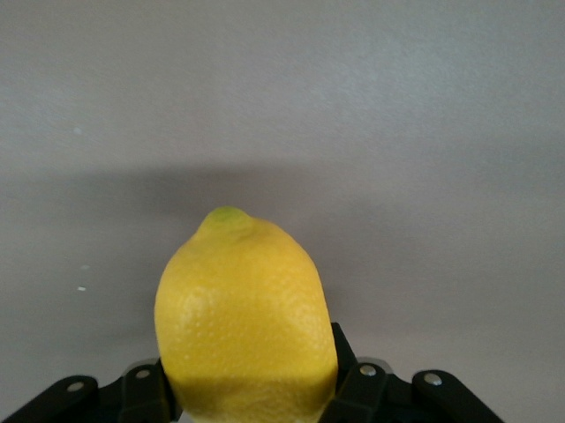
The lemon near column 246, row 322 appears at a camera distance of 4 in.
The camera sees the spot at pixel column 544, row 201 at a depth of 8 in.
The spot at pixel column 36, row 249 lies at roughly 8 in from the camera.
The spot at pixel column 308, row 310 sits 4 in from the camera.
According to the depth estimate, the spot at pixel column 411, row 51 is 7 in from the camera.
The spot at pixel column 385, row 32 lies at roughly 7 in from the camera.
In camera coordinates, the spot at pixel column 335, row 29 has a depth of 7 in.
